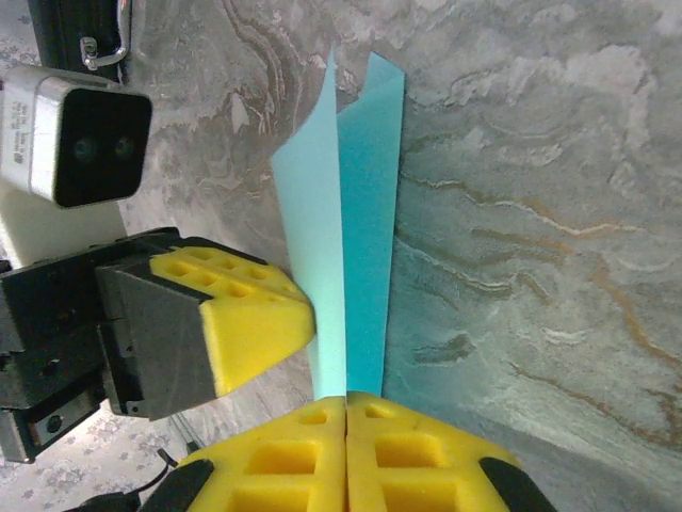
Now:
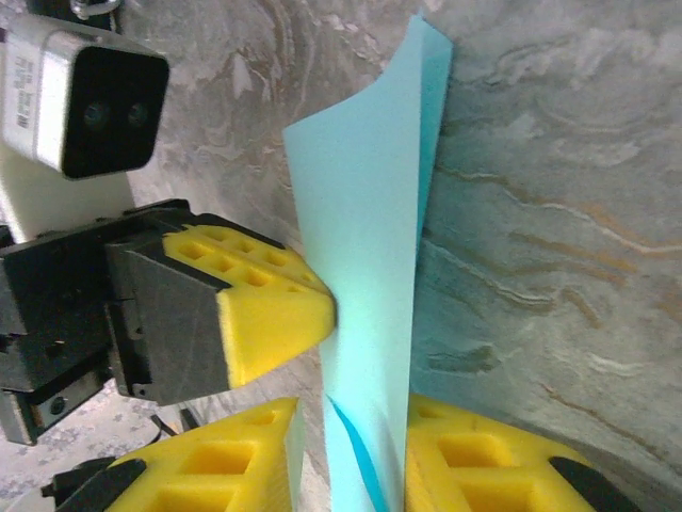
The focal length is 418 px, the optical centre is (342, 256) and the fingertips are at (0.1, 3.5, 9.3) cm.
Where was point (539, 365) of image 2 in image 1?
[506, 345]
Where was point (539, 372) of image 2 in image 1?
[507, 352]
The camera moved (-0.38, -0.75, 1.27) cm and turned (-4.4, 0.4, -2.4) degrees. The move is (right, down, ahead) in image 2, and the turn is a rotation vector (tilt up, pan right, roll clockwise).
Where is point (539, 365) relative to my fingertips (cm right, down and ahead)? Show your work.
Same point in image 1: (506, 345)
Lens distortion: small
Corrected for the turn = (506, 345) rotated by (4.4, -0.4, 2.4) degrees = (497, 318)
Parallax in y = 318 - 365 = -47 px
Pixels from centre = 318 - 256 = 62 px
Depth = (focal length * move down - pixels from centre * move ahead) / parallax = (418 * (-0.75) - 62 * 1.27) / (-47) = (-313.5 - 78.74) / (-47) = -392.24 / (-47) = 8.3 cm
Right of the camera = (x - centre x) * depth / focal length = (539 - 342) * 8.3 / 418 = 3.9 cm
Down from the camera = (y - centre y) * depth / focal length = (365 - 256) * 8.3 / 418 = 2.2 cm
Offset = (right, down, depth) - fingertips = (3.9, 2.2, 8.3) - (0.1, 3.5, 9.3) = (3.8, -1.3, -1.0) cm
Is that point where the fingertips would close? maybe
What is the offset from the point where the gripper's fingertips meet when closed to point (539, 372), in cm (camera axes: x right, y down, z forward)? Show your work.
Same point in image 1: (507, 352)
Lens distortion: small
Corrected for the turn = (507, 352) rotated by (4.4, -0.4, 2.4) degrees = (498, 325)
Parallax in y = 325 - 372 = -47 px
Pixels from centre = 325 - 256 = 69 px
Depth = (focal length * move down - pixels from centre * move ahead) / parallax = (418 * (-0.75) - 69 * 1.27) / (-47) = (-313.5 - 87.63) / (-47) = -401.13 / (-47) = 8.5 cm
Right of the camera = (x - centre x) * depth / focal length = (539 - 342) * 8.5 / 418 = 4.0 cm
Down from the camera = (y - centre y) * depth / focal length = (372 - 256) * 8.5 / 418 = 2.4 cm
Offset = (right, down, depth) - fingertips = (4.0, 2.4, 8.5) - (0.1, 3.5, 9.3) = (3.9, -1.1, -0.8) cm
Is that point where the fingertips would close? maybe
